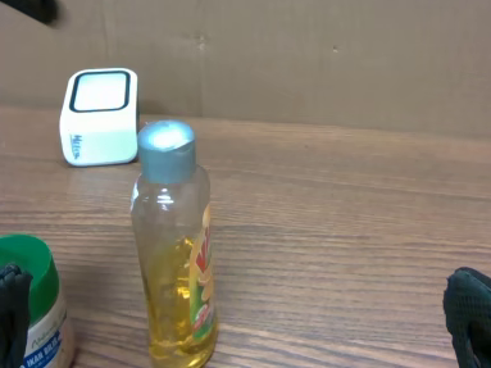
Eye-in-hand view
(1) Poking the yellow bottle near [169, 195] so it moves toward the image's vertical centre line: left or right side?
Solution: Left
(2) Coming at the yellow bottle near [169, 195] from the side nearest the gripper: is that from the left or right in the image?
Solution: Right
